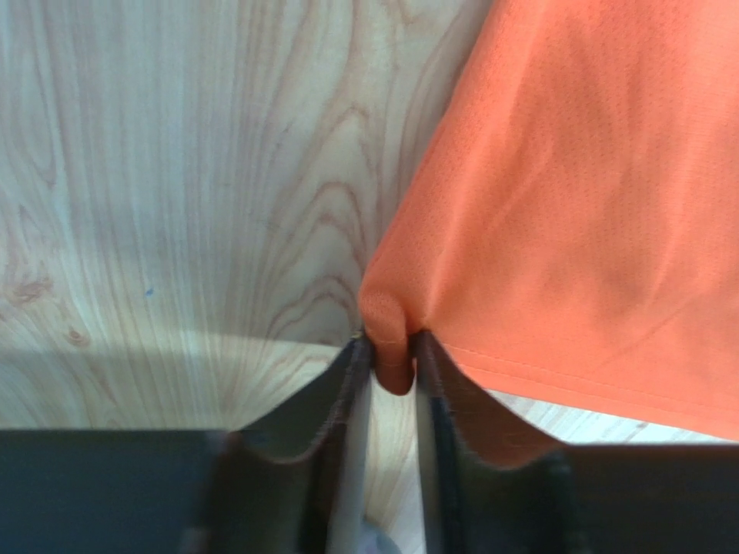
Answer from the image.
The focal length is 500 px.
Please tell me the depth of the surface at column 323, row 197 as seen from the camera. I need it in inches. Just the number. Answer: 4.6
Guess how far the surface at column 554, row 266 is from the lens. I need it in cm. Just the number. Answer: 12.8
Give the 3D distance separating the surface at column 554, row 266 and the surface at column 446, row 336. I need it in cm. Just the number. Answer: 3.8
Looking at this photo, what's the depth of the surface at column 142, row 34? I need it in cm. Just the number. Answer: 9.2
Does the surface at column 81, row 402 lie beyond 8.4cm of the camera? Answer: yes
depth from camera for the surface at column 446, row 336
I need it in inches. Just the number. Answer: 5.8
